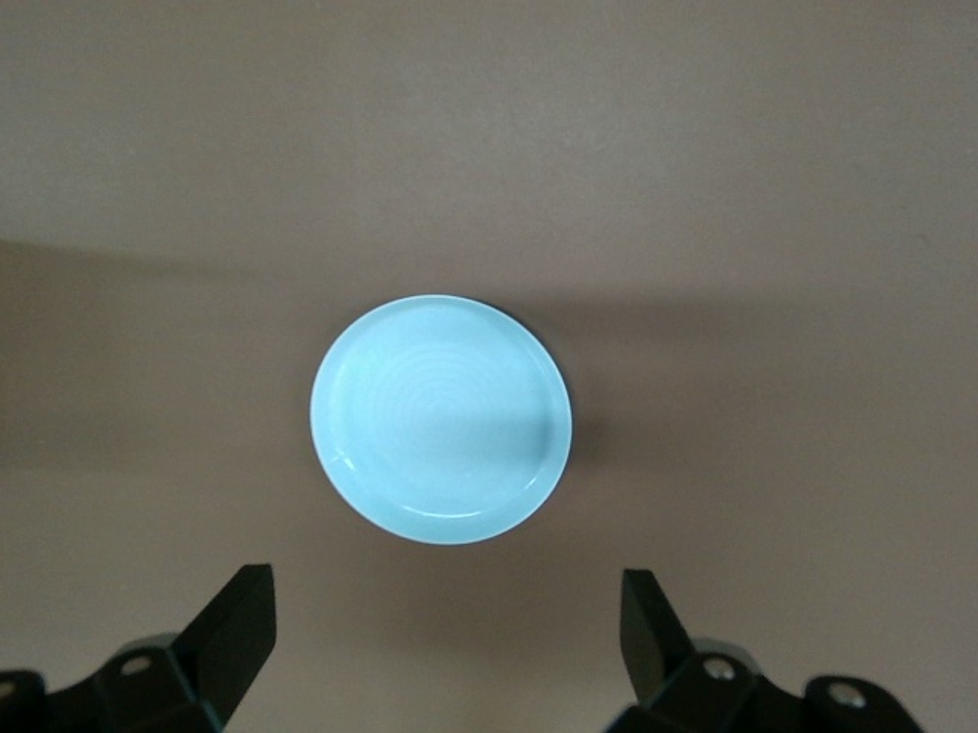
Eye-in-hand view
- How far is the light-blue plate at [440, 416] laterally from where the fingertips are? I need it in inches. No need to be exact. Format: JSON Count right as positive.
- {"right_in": -1}
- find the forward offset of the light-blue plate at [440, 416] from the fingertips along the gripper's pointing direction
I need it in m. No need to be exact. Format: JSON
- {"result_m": 0.27}
